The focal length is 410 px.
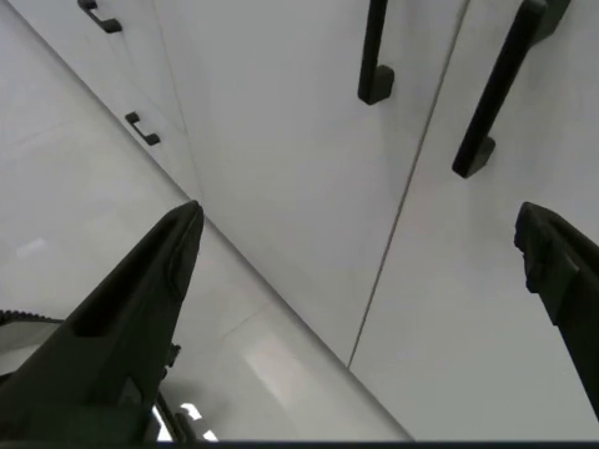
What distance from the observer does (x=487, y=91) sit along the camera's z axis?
170 mm

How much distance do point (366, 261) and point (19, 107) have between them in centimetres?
116.8

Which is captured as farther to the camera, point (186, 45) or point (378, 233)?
point (186, 45)

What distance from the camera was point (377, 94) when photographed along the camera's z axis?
249 mm

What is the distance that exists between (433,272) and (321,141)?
0.145 m

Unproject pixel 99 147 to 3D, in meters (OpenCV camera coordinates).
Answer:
(-0.493, -0.190, 1.045)

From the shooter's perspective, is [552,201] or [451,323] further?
[451,323]

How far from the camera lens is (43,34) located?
1.202m

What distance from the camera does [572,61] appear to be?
156 millimetres

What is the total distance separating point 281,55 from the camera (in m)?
0.335

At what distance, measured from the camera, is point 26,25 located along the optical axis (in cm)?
135.5

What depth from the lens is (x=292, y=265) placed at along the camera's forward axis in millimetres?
584

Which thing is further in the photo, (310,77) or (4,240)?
(4,240)

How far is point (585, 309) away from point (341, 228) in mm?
325

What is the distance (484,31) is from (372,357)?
42.7cm

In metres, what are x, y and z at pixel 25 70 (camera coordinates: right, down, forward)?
(-0.788, -0.446, 1.235)

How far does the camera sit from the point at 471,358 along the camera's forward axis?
0.331 metres

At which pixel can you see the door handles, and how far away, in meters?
(488, 94), 0.170 meters
